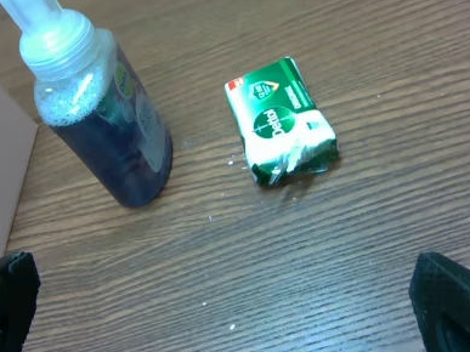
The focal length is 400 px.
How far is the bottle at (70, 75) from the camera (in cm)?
22.3
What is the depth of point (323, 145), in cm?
23.8
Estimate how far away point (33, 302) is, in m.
0.10
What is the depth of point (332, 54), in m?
0.32
